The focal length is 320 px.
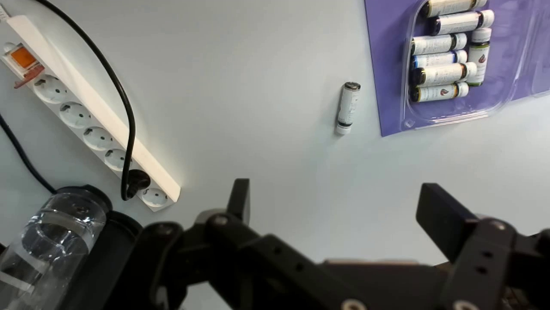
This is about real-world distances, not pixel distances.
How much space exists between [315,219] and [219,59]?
13.78 inches

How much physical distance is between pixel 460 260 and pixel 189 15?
0.421 m

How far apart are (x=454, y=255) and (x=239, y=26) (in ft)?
1.255

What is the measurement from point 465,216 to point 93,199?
567 millimetres

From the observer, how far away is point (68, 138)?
49.3cm

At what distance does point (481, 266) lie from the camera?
0.286 ft

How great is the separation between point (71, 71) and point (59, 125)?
102 mm

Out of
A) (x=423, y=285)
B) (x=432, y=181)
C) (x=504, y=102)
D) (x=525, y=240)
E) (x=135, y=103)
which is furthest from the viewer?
(x=432, y=181)

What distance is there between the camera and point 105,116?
455 millimetres

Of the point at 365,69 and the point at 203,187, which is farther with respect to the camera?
the point at 203,187

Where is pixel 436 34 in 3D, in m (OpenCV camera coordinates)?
(0.214, -0.163, 0.424)

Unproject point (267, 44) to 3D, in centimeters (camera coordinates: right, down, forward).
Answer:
(-1.2, -15.5, 43.7)

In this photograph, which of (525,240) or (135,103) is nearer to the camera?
(525,240)

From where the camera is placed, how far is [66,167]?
0.521m

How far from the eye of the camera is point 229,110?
48.4cm

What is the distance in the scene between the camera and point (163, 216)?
0.586 metres

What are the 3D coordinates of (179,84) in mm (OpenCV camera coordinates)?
(-141, -105, 458)

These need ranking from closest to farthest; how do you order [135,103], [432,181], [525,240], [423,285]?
[423,285] < [525,240] < [135,103] < [432,181]

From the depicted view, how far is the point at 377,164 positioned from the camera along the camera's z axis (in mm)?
558

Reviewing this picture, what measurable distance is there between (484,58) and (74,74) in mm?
567

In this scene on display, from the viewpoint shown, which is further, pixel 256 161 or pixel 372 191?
pixel 372 191

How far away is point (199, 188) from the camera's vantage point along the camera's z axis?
0.558m

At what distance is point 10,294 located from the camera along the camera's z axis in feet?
1.305
